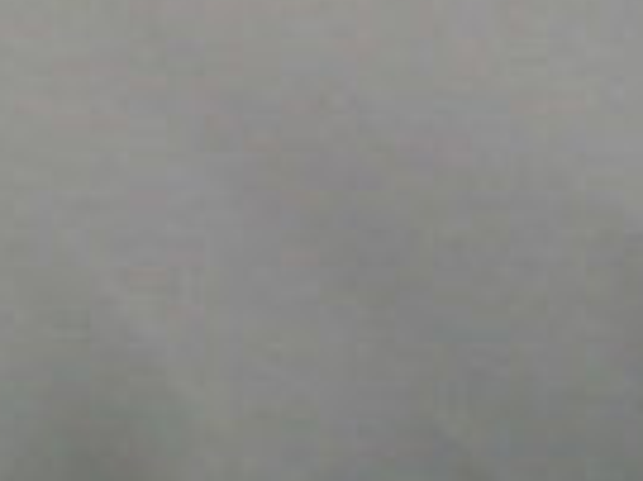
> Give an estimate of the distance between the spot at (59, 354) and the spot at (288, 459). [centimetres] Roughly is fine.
The distance is about 4 cm.
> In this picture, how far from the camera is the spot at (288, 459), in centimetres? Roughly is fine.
Its depth is about 14 cm.
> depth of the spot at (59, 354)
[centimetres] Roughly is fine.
I'd estimate 14 cm.
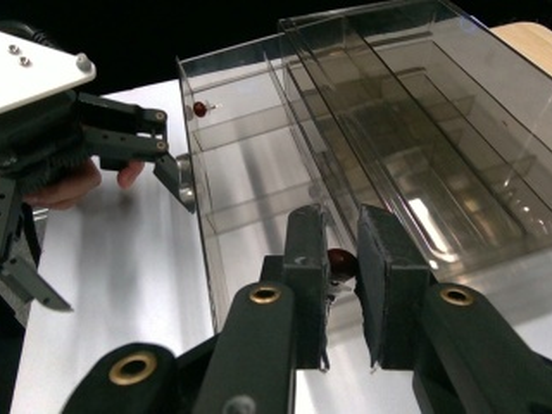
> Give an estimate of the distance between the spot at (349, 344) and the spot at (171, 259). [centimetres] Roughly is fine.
The distance is about 14 cm.
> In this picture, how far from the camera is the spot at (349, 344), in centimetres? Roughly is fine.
Its depth is about 23 cm.
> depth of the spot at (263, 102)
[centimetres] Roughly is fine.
I'd estimate 33 cm.
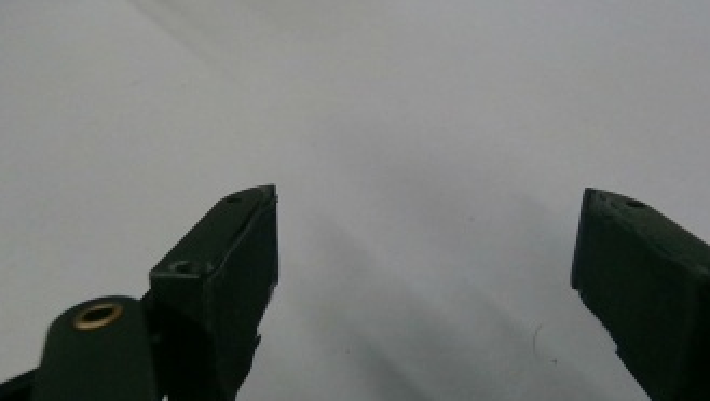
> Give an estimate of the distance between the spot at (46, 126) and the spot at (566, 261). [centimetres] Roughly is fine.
The distance is about 20 cm.
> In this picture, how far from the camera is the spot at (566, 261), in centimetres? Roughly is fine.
Its depth is about 13 cm.
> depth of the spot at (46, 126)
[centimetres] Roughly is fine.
I'd estimate 19 cm.
